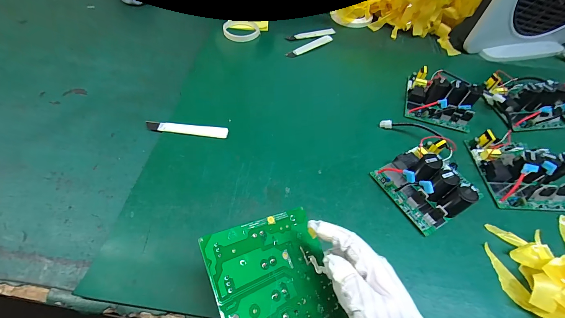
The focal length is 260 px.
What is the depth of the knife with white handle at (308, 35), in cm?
67.2
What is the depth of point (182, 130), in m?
0.458
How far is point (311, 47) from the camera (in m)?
0.637
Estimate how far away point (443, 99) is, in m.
0.501
